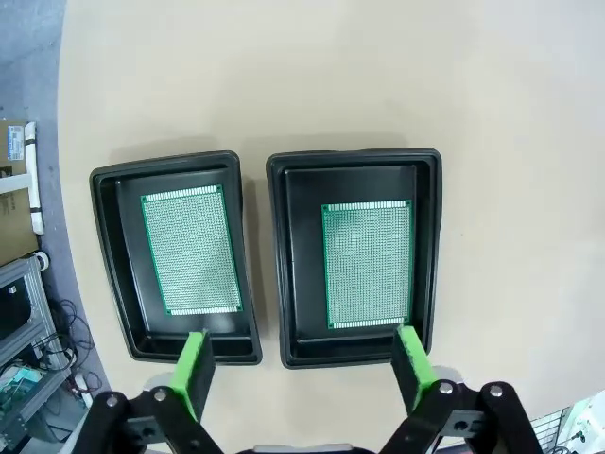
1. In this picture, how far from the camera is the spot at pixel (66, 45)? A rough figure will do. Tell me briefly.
It's about 25 cm away.
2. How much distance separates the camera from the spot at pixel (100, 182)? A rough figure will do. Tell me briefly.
26 cm, roughly.
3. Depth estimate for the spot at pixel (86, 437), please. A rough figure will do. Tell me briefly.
Estimated at 7 cm.
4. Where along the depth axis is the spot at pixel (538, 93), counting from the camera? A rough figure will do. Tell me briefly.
It's roughly 27 cm from the lens.
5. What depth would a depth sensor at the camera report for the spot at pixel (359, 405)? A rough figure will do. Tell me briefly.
Roughly 35 cm from the viewpoint.
